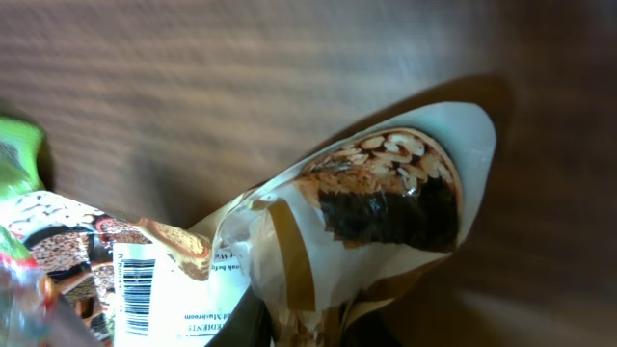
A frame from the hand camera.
How far off is the spot at [92, 81] from whoever took this picture? Measure in cm. Return JSON. Answer: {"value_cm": 11.8}
Estimate how far from the lens the spot at [488, 139] is. Measure in cm. Return JSON. Answer: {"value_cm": 6.9}
Depth estimate for the spot at [418, 28], please. Measure in cm. Return JSON. Answer: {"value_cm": 6.7}
